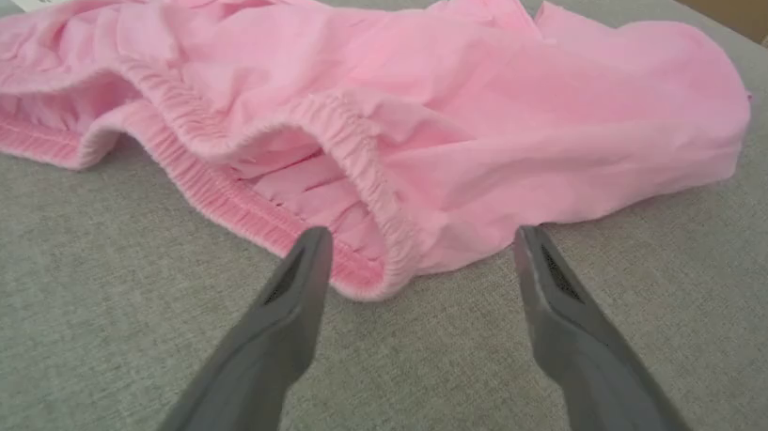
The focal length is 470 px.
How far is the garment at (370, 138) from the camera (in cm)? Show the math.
Actual span ~ 29.7 cm
Edges: (9, 153), (746, 124)
Apparent span = sqrt((746 - 9)**2 + (153 - 124)**2) = 738 px
Depth = focal length * actual span / apparent span = 470 * 29.7 / 738 = 18.9 cm
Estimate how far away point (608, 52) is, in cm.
24.2
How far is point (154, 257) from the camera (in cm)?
15.5
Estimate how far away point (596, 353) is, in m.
0.07
